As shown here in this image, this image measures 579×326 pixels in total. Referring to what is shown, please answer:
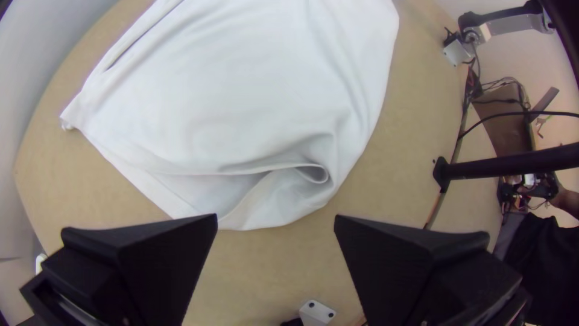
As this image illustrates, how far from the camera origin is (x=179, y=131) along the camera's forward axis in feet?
0.788

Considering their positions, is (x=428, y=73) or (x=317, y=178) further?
(x=428, y=73)

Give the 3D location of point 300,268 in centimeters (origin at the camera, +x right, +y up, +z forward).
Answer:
(3.3, -13.0, 24.2)

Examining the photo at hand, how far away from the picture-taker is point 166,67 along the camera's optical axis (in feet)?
0.806

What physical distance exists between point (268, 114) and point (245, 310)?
0.855 ft

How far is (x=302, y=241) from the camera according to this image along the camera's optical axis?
246 mm

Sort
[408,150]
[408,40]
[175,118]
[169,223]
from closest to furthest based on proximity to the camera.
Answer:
[169,223], [175,118], [408,150], [408,40]

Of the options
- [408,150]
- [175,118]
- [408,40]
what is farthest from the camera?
[408,40]

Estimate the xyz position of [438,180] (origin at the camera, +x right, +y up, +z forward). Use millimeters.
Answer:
(281, -23, 276)

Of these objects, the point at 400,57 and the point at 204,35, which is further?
the point at 400,57

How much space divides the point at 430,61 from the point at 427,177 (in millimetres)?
259

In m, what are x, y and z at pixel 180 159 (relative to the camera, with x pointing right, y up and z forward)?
(-0.116, 0.010, 0.237)

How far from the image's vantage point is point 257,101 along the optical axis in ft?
0.837

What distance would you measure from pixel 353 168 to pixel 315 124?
0.255ft

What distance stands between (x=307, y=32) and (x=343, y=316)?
1.438 feet

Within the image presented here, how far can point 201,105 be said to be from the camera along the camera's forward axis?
0.246m

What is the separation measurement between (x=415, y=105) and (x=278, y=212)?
0.288 m

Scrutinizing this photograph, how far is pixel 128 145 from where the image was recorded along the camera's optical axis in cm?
23.0

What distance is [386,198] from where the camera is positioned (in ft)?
0.865

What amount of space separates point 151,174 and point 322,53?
11.58 inches

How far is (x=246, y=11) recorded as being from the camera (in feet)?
0.880

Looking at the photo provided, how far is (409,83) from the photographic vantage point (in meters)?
0.290

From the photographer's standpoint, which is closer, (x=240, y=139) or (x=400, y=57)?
(x=240, y=139)
